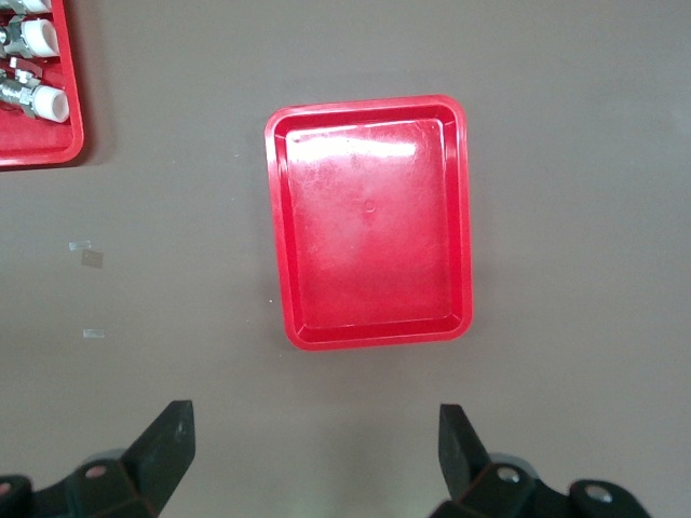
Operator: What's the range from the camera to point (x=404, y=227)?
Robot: 59 centimeters
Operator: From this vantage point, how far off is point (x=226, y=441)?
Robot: 64 centimeters
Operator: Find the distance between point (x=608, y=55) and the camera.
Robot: 56 centimeters
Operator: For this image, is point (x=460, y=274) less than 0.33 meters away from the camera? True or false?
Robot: false
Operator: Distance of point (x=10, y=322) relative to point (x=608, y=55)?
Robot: 93 centimeters
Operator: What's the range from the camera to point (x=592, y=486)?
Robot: 10 centimeters
